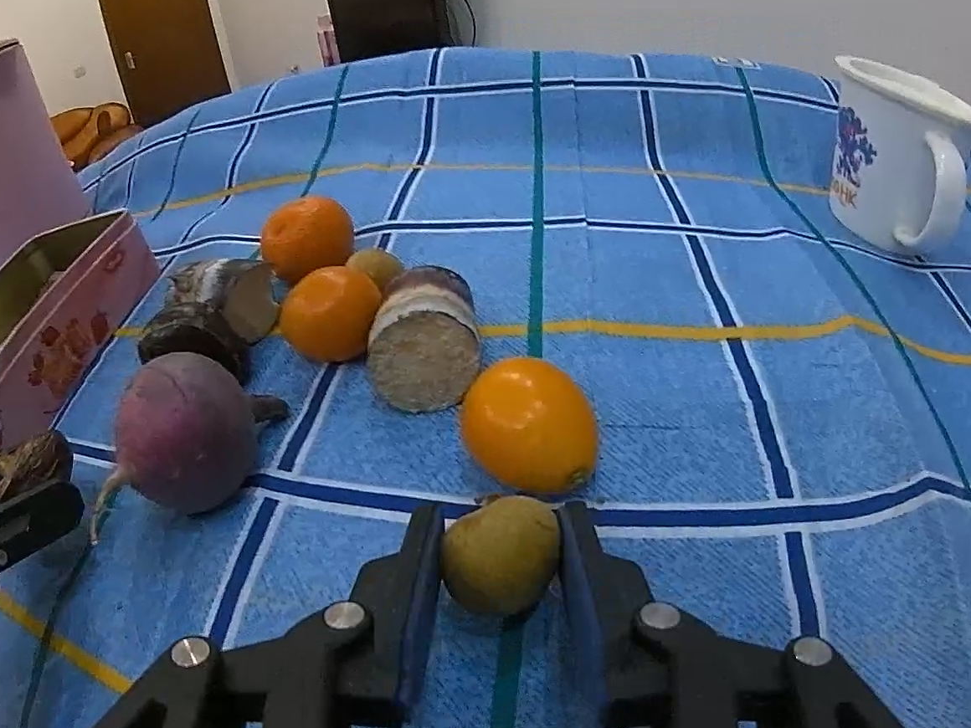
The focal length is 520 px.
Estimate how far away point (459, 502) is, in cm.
14.7
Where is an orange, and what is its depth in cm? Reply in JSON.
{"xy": [529, 422], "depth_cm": 13.2}
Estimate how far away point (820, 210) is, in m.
0.255
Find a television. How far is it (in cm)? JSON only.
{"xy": [389, 7], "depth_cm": 150.8}
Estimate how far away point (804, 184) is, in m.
0.280
